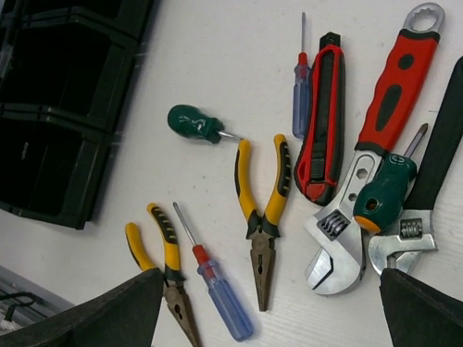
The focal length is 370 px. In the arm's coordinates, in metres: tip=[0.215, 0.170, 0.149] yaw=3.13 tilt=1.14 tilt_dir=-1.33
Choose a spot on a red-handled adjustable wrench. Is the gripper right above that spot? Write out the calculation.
Red-handled adjustable wrench: pixel (336, 268)
Spot straight below the gripper: (367, 293)
Error right in the image ≈ -0.020 m
Error up in the image ≈ 0.020 m
Image right, in the arm's axes = (cos(yaw), sin(yaw)) = (cos(3.13), sin(3.13)) = (-1.000, 0.012)
Image up, in the arm's axes = (-sin(yaw), cos(yaw)) = (-0.012, -1.000)
Move = error right × image right + error up × image up = -0.020 × (-1.000, 0.012) + 0.020 × (-0.012, -1.000) = (0.020, -0.020) m
Target = tip + move = (0.215, 0.170) + (0.020, -0.020) = (0.235, 0.150) m
Distance to move = √(0.020² + (-0.020)²) = 0.028 m
Lined up (within 0.02 m)? 0.028 ≥ 0.02, so no
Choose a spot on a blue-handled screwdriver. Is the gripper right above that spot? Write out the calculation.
Blue-handled screwdriver: pixel (237, 321)
Spot straight below the gripper: (367, 293)
Error right in the image ≈ -0.114 m
Error up in the image ≈ -0.021 m
Image right, in the arm's axes = (cos(yaw), sin(yaw)) = (cos(3.13), sin(3.13)) = (-1.000, 0.012)
Image up, in the arm's axes = (-sin(yaw), cos(yaw)) = (-0.012, -1.000)
Move = error right × image right + error up × image up = -0.114 × (-1.000, 0.012) + (-0.021) × (-0.012, -1.000) = (0.114, 0.020) m
Target = tip + move = (0.215, 0.170) + (0.114, 0.020) = (0.329, 0.190) m
Distance to move = √(0.114² + 0.020²) = 0.116 m
Lined up (within 0.02 m)? 0.116 ≥ 0.02, so no
